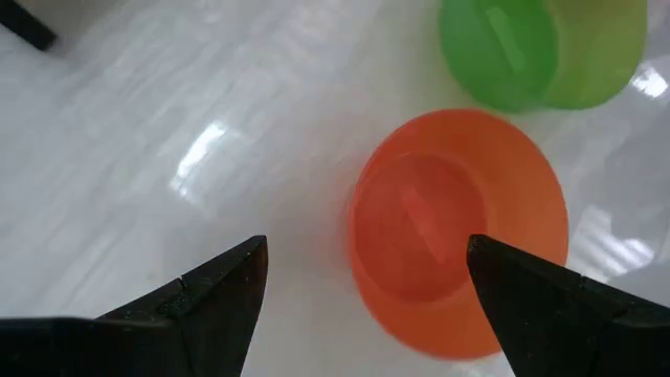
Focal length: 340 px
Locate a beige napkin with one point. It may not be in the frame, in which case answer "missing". missing
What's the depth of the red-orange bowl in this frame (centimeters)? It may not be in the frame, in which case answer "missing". 20.5cm
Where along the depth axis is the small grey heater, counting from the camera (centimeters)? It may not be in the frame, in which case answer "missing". missing
